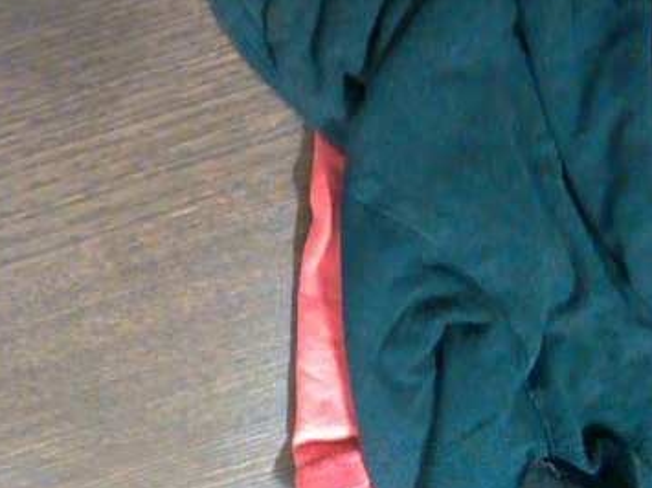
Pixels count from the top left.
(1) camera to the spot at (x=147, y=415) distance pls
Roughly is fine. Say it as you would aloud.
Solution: twenty-one centimetres
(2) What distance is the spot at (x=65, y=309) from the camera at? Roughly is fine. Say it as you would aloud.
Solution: twenty centimetres
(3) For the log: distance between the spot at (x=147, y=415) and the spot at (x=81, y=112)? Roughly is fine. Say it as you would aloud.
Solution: eleven centimetres
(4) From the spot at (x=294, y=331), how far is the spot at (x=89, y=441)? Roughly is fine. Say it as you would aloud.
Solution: nine centimetres
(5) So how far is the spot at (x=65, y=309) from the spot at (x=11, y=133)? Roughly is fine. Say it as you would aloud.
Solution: six centimetres
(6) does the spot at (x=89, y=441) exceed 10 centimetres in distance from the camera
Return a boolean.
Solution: true
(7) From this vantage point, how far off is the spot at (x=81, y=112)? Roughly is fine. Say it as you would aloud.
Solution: nineteen centimetres
